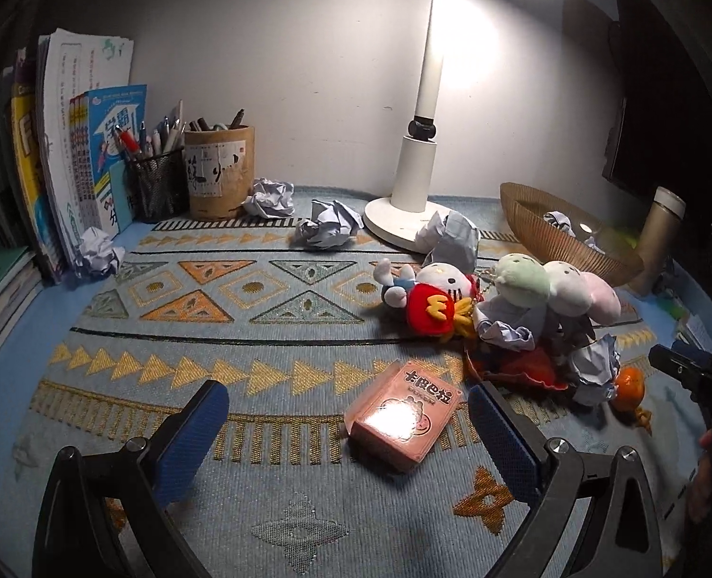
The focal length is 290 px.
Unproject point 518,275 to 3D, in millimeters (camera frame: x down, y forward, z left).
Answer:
(-9, 165, -103)

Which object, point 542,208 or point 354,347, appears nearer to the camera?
point 354,347

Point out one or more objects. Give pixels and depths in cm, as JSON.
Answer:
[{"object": "lamp", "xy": [423, 125], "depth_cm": 32.4}]

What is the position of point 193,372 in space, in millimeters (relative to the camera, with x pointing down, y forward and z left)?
(54, 164, 106)

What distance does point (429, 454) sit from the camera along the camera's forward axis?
0.140 m

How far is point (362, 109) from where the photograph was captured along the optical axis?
1.202ft

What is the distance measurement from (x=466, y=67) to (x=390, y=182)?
0.775ft

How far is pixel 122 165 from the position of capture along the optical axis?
10.98 inches

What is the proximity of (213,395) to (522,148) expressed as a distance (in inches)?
21.91

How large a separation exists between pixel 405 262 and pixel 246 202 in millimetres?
209

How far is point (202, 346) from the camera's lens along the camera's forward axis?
0.602 feet

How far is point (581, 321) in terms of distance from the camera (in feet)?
0.585

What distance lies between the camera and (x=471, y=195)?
0.464m

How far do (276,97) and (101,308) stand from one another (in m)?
0.349

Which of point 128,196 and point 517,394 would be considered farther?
point 128,196

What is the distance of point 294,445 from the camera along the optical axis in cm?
13.7

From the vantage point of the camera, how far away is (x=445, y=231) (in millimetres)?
264

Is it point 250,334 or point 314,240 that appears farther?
point 314,240
